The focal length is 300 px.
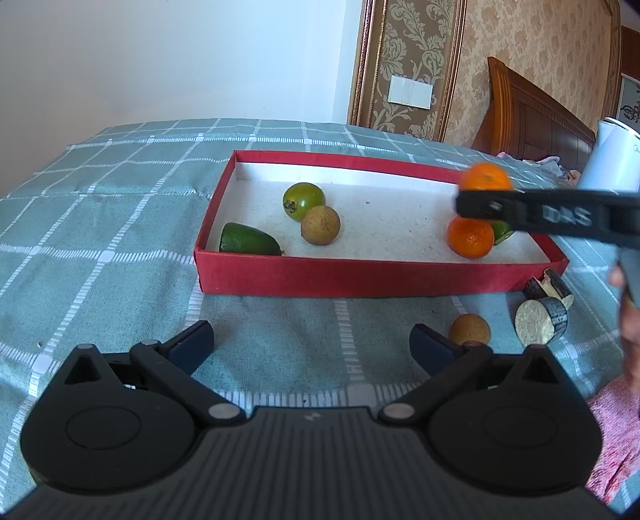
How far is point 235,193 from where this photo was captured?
28.4 centimetres

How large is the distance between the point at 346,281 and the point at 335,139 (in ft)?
1.297

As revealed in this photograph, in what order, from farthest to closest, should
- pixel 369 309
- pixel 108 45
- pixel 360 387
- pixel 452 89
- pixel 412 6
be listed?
1. pixel 452 89
2. pixel 412 6
3. pixel 108 45
4. pixel 369 309
5. pixel 360 387

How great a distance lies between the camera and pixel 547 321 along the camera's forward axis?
0.145m

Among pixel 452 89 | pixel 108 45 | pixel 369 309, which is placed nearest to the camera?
pixel 369 309

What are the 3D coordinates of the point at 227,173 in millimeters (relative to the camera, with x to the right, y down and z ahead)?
(-78, -74, 264)

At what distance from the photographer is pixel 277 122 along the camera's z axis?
0.570 metres

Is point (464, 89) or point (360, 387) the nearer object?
point (360, 387)

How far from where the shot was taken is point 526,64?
0.919m

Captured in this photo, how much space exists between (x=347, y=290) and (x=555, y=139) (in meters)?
1.741

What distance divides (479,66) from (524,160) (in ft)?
1.568

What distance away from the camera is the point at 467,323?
0.494 feet

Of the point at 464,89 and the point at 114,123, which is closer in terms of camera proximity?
the point at 114,123

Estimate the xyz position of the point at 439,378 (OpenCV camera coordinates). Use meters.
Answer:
(0.036, 0.035, 0.073)

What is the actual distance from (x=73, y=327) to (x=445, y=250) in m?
0.292

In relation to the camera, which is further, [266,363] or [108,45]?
[108,45]

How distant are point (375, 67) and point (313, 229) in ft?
2.430

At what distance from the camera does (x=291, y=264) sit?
161 millimetres

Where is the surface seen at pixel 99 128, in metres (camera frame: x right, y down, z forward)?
(-0.600, -0.353, 0.630)

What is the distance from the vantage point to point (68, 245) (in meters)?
0.193

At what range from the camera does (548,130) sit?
108.2cm

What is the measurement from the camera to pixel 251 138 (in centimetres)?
45.4

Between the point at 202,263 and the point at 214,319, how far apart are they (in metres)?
0.033
